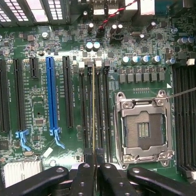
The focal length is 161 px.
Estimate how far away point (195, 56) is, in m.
0.210
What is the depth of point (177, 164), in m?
0.213
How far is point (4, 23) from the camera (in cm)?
19.4
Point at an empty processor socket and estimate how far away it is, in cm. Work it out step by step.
Position in the image: (144, 128)
Edges: (141, 98), (145, 161)
Size in the image = √((145 - 141)² + (161 - 98)²) = 63 px
True size ≈ 8.3 cm
Distance from the camera = focal length · true size / size in the image = 161 · 8.3 / 63 = 21.2 cm
